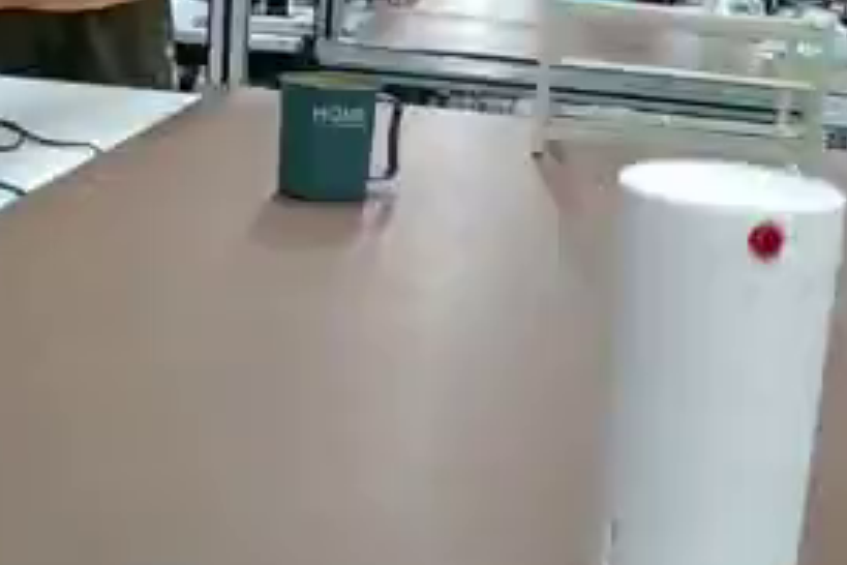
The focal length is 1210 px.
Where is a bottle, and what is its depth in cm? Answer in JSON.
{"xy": [730, 246], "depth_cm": 29.1}
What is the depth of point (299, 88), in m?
0.983
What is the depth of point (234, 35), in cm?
147.1
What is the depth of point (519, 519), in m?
0.511
